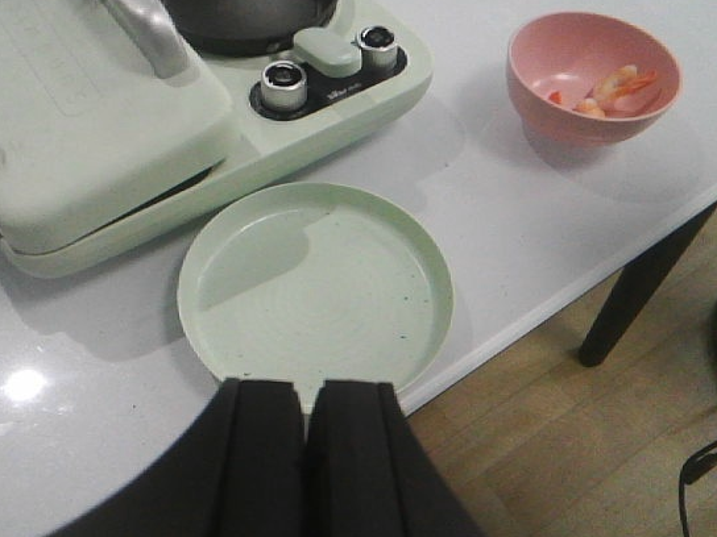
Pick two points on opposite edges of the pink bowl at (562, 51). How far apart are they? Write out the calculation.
Actual span ~ 13.8 cm
Edges: (508, 78), (680, 78)
Span in pixels = 680 - 508 = 172 px
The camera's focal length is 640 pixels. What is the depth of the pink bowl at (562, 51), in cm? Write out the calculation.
Distance from the camera = focal length * actual span / span in pixels = 640 * 13.8 / 172 = 51.3 cm
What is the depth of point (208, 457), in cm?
8.8
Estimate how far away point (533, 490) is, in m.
1.163
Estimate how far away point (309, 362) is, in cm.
42.2
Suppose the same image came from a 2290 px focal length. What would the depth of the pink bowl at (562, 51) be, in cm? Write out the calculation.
Distance from the camera = focal length * actual span / span in pixels = 2290 * 13.8 / 172 = 183.7 cm
